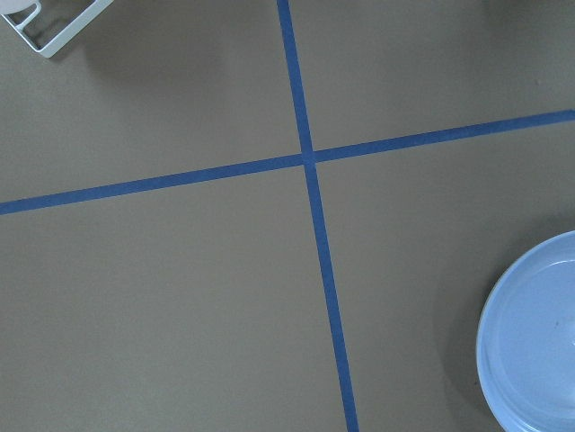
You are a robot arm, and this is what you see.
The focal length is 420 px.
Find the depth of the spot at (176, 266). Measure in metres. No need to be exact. Approx. 0.36 m
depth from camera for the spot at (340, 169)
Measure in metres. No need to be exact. Approx. 0.36 m
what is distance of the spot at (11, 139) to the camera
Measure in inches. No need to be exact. Approx. 14 in
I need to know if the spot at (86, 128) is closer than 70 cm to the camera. Yes
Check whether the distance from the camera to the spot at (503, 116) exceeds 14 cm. Yes
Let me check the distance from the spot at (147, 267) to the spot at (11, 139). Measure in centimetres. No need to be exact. Approx. 16 cm
